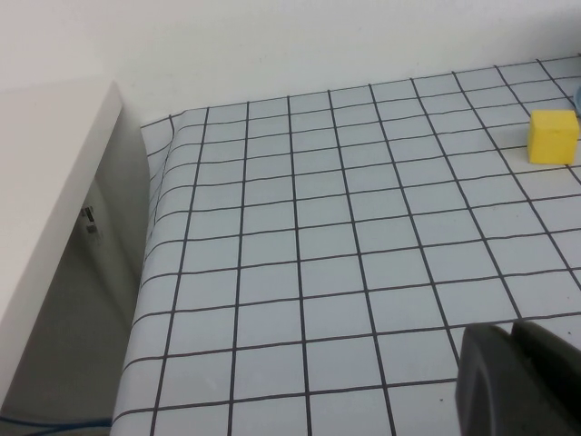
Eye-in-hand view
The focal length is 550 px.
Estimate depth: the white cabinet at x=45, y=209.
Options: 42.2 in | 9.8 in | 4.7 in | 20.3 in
20.3 in

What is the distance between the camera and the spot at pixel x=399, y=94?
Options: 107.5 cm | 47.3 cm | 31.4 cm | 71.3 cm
71.3 cm

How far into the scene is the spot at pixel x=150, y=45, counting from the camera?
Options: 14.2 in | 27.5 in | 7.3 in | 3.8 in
27.5 in

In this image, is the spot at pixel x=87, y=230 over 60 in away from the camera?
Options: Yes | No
No

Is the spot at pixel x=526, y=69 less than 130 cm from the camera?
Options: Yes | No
Yes

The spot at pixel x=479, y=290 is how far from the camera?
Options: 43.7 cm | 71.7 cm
43.7 cm

